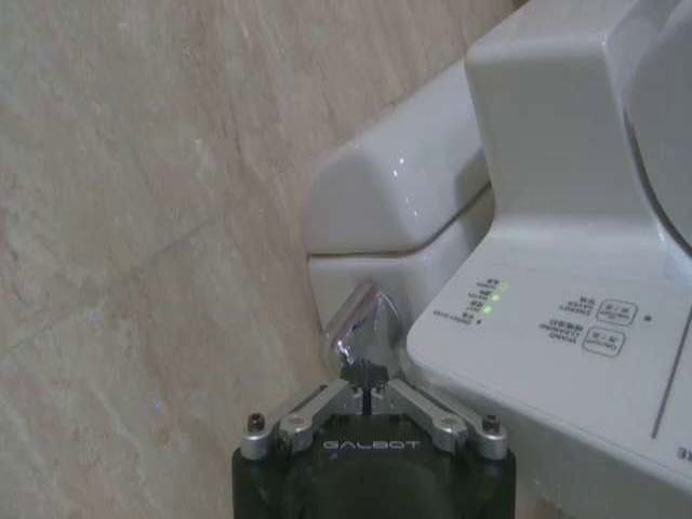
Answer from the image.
[request] How far off is the surface at column 434, row 268 from the surface at column 426, row 268 (inches)? Format: JSON
[reply] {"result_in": 0.3}
[request] From this vantage point, how far off is the surface at column 426, row 268 (inches)? Format: JSON
[reply] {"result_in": 12.3}
[request] Is the gap between the camera and the surface at column 434, row 268 smaller than 16 inches? Format: JSON
[reply] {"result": true}
